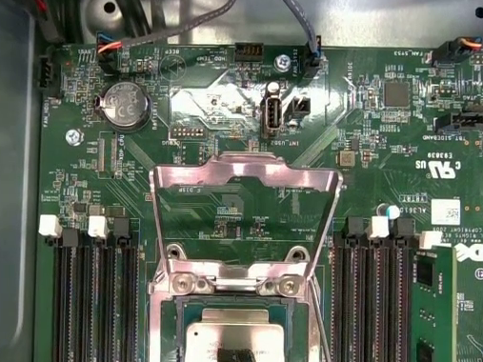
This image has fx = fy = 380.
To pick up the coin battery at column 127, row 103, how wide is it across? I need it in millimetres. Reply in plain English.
Roughly 22 mm.

